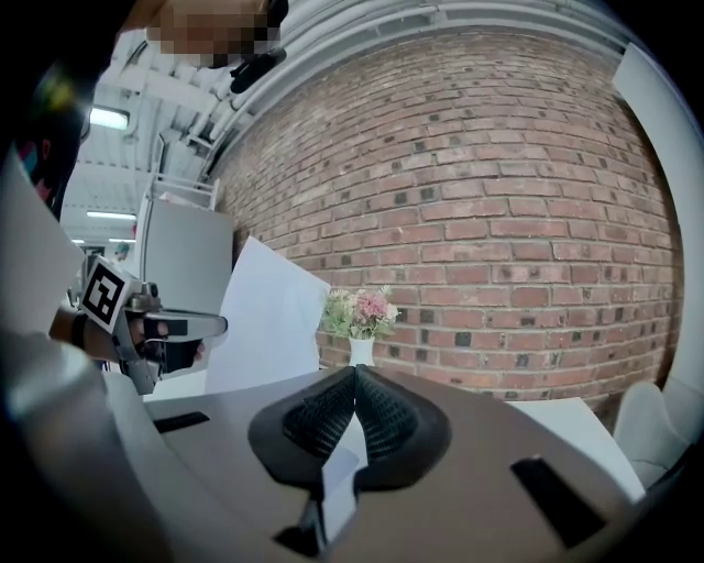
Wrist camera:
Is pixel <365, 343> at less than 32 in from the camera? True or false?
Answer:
True
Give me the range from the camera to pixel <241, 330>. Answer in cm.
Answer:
Roughly 21.6 cm
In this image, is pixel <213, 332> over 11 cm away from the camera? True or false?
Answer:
True
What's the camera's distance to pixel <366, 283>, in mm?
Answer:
Roughly 543 mm
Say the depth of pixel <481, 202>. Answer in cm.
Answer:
Roughly 37.0 cm
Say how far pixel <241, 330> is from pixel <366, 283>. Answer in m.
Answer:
Roughly 0.394 m
